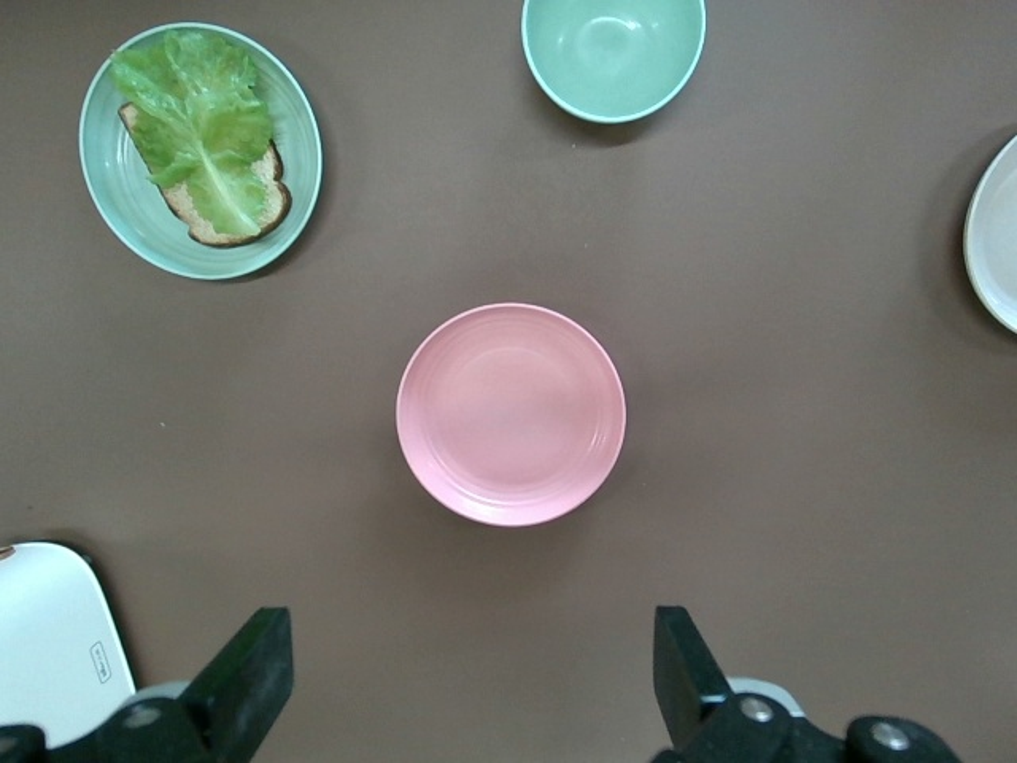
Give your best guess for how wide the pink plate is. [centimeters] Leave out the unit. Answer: 19.6
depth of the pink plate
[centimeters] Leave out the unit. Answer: 55.1
